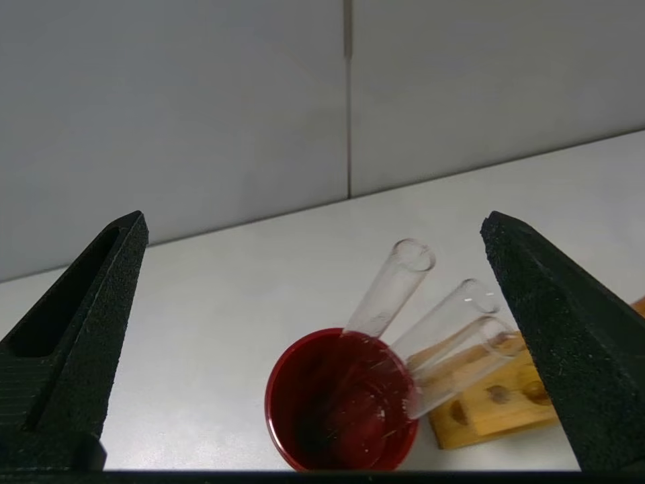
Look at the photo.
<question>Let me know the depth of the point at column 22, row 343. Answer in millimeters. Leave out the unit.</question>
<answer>72</answer>
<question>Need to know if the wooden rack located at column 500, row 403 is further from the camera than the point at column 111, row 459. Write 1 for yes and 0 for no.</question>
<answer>0</answer>
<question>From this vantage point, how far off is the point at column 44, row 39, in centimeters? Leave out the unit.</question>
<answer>22.1</answer>
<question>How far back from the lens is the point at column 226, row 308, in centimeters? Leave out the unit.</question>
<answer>36.1</answer>
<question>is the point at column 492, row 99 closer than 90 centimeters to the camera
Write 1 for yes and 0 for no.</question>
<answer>1</answer>
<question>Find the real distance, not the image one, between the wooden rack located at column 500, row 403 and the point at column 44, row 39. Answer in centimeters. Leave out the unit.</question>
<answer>31.1</answer>
